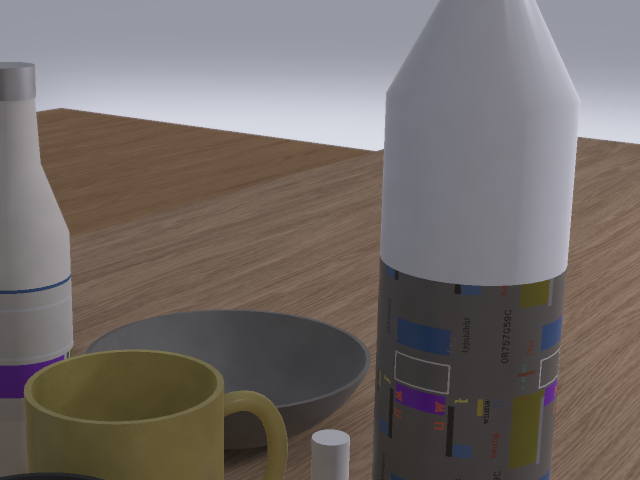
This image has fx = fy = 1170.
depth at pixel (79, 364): 563 mm.
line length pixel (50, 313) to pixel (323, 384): 204 mm.
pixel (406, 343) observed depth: 534 mm.
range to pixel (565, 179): 518 mm.
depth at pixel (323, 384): 764 mm.
